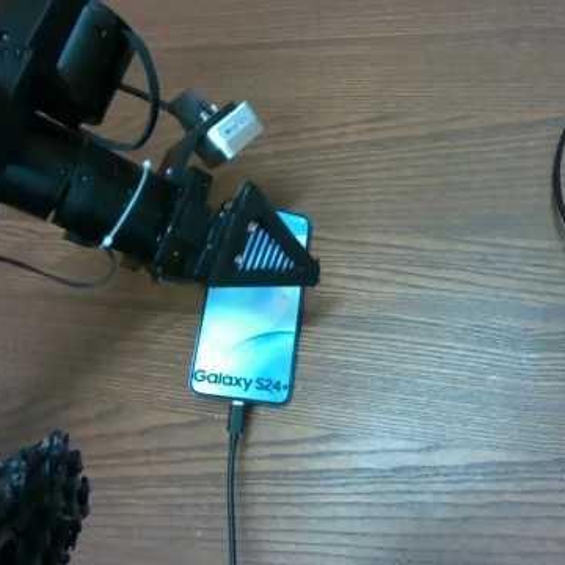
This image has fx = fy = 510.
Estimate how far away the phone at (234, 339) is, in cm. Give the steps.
Physical size ≈ 7.9 cm
Endpoints: (197, 335), (295, 347)
Apparent size = √((295 - 197)² + (347 - 335)²) = 99 px
Depth = focal length · physical size / apparent size = 510 · 7.9 / 99 = 40.7 cm
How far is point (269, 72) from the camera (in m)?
0.508
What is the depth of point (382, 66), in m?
0.487
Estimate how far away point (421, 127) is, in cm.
45.5
